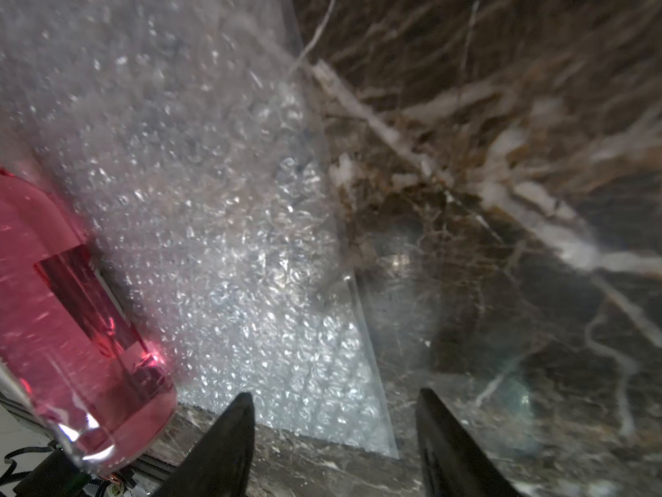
distance from the surface at (27, 272) to the surface at (87, 174)? Use inches.
2.0
Need to know the nearer one: the surface at (87, 174) or the surface at (448, 326).
surface at (448, 326)
How far does the surface at (283, 59) lie from the point of view of this shot? Use inches.
3.0
From the camera, how far is the surface at (27, 272)? Use inches.
5.1
Is the surface at (63, 161) in excess of 10 in from the lens?
no
Where along the depth axis is the surface at (29, 338), counting from the camera? Use inches.
5.2
Checking: how far is the surface at (63, 437) from my camera right now? Use inches.
5.7
how far between the surface at (448, 326) and the surface at (63, 437)
Use inches.
7.7
